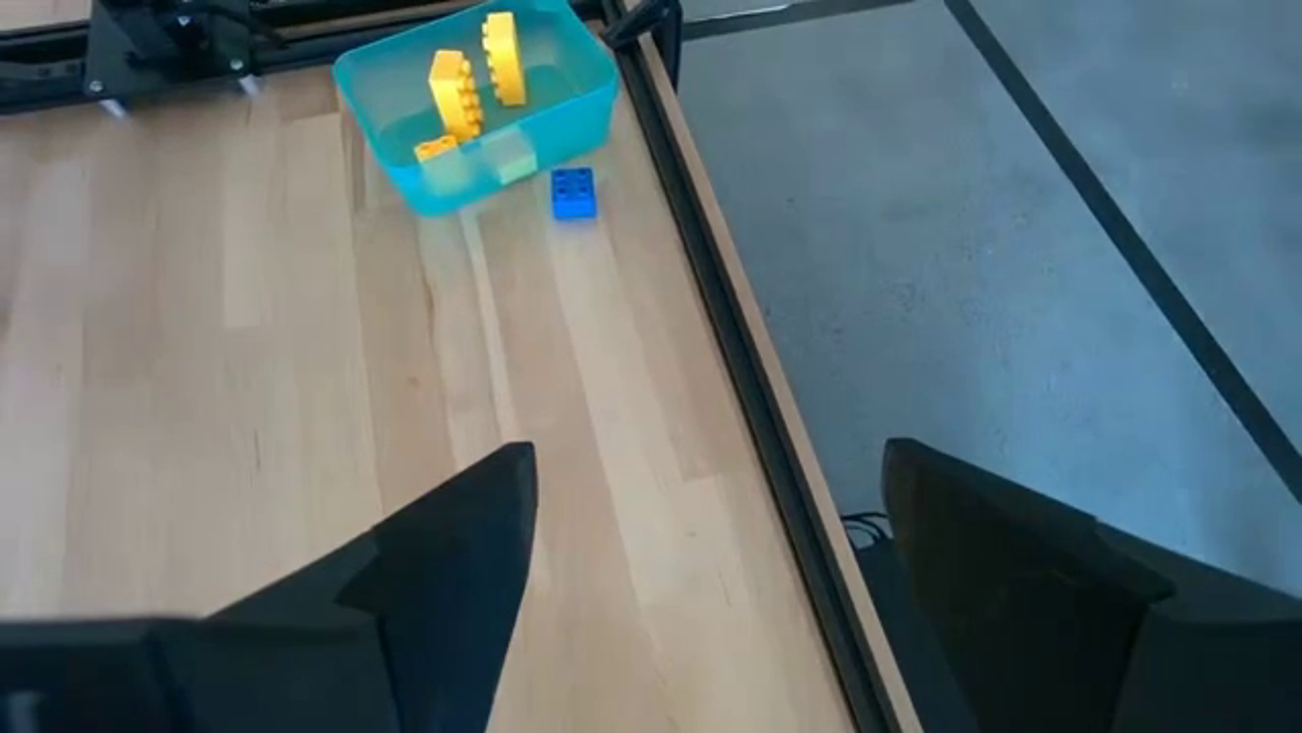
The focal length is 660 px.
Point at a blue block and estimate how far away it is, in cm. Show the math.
Position in the image: (574, 194)
Edge pixels: (572, 167), (575, 218)
Apparent size = sqrt((575 - 572)**2 + (218 - 167)**2) = 51 px
Real size ~ 4.0 cm
Depth = focal length * real size / apparent size = 660 * 4.0 / 51 = 51.8 cm
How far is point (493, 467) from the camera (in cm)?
9.3
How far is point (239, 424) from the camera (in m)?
0.43
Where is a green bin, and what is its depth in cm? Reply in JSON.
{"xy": [479, 100], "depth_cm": 52.3}
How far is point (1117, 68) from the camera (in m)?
1.67
